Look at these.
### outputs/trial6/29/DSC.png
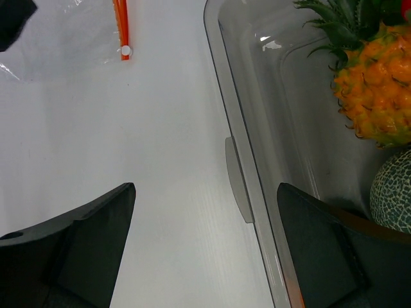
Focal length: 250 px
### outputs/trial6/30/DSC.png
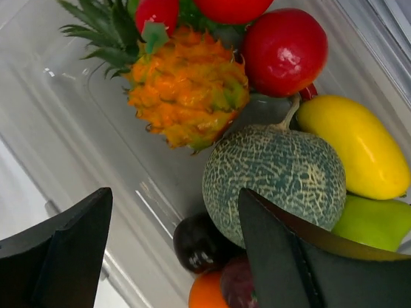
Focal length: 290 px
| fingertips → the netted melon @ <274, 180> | 3.5 in |
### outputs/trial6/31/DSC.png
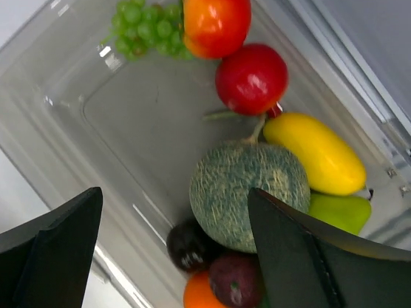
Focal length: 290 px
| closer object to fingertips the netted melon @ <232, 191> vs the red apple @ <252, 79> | the netted melon |
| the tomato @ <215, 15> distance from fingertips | 6.8 in |
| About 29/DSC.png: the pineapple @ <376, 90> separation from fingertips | 6.9 in |
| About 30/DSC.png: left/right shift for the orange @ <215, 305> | 1.5 in right |
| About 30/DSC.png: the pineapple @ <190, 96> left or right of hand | right |
